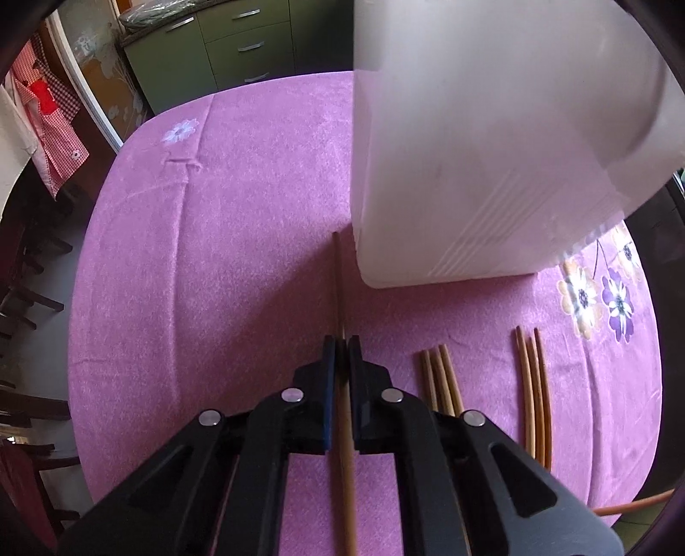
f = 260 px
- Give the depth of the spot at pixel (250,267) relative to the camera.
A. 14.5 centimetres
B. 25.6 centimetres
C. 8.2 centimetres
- A. 14.5 centimetres
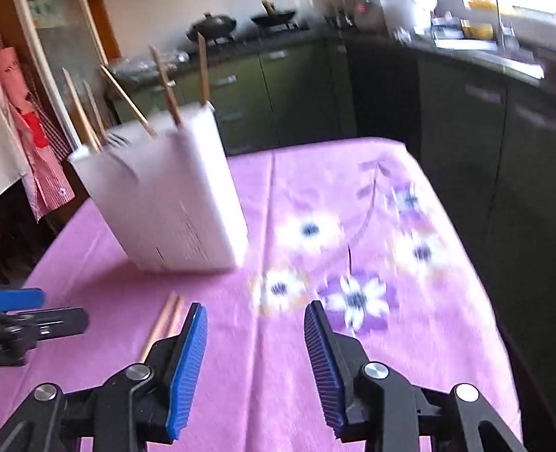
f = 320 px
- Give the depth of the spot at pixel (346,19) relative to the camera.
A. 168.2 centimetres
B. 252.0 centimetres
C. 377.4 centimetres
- A. 168.2 centimetres
